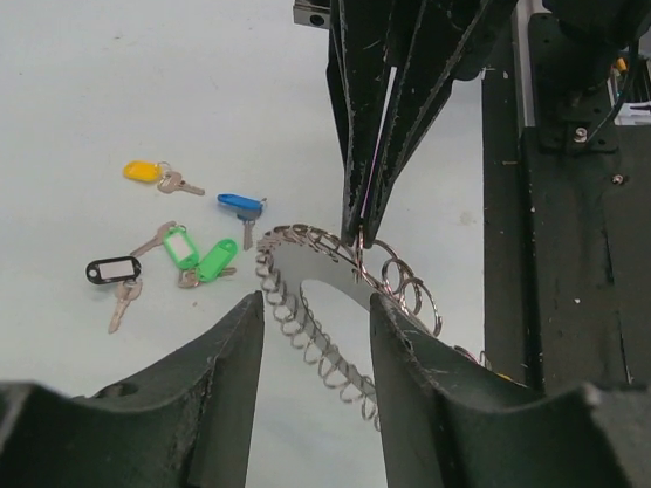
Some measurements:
**If fog creeps into the image from the bottom edge, which of the yellow key at (143, 171) or the small metal key at (127, 291) is swallowed first?**
the small metal key

**Panning which way, right or left, would carry the yellow key at (143, 171) out of view before it ever reaches the centre?**
right

**After a quarter turn clockwise of the image, which of the blue-headed key at (247, 208) or the small metal key at (127, 291) lies closer to the left edge?**
the small metal key

**Reading the image from its left edge, does the small metal key at (127, 291) come later than the blue-headed key at (247, 208)?**
no

**If a robot correctly reported which side of the small metal key at (127, 291) the blue-headed key at (247, 208) is on, what did it report, right or left?**
right

